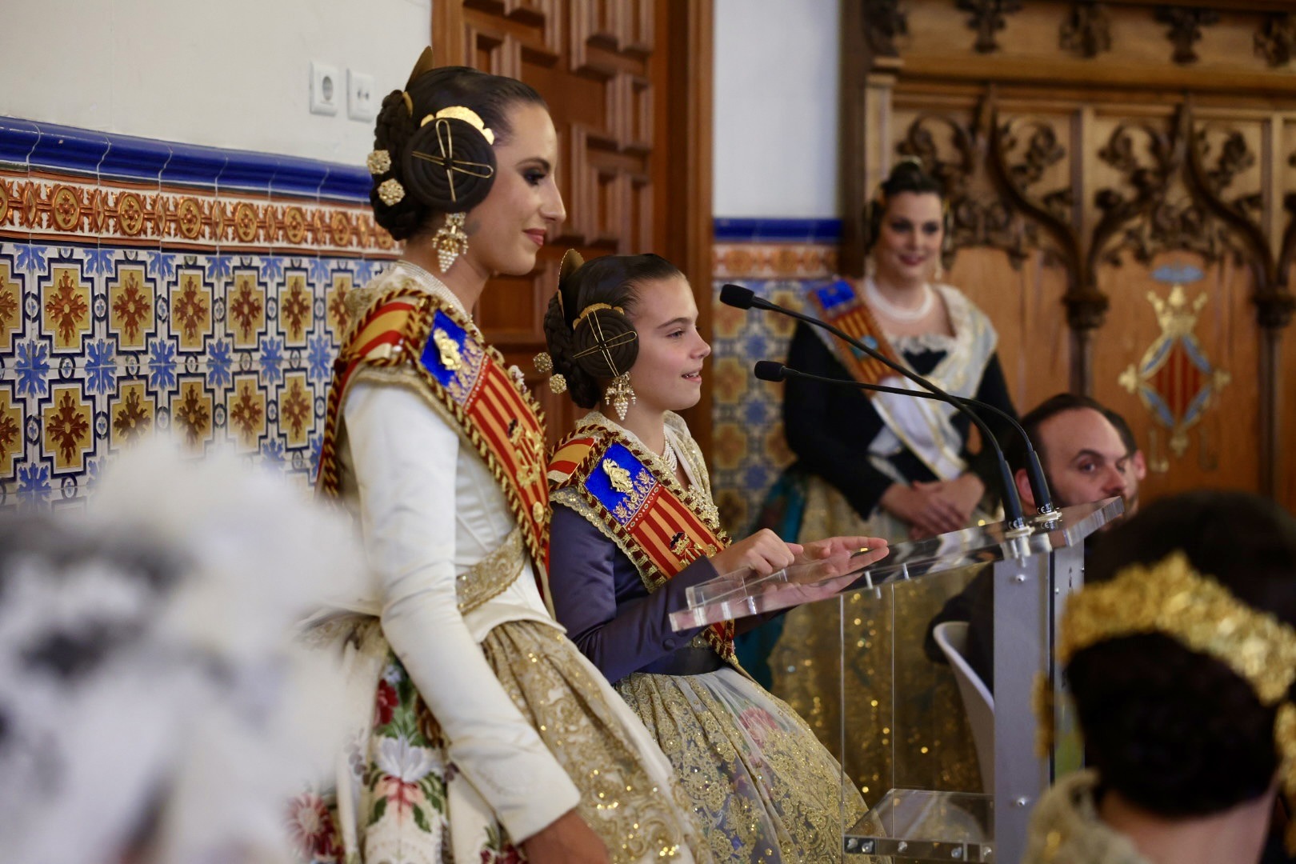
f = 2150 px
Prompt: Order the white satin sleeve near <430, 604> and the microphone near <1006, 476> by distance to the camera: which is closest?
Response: The white satin sleeve

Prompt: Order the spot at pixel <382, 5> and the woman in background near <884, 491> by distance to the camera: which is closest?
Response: The spot at pixel <382, 5>

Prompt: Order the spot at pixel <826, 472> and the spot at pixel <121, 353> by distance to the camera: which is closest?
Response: The spot at pixel <121, 353>

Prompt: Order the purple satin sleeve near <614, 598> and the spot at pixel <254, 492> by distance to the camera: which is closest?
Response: The spot at pixel <254, 492>

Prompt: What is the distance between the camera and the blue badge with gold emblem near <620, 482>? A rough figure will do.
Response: 270 centimetres

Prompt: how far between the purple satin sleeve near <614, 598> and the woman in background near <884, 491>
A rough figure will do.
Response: 143 centimetres

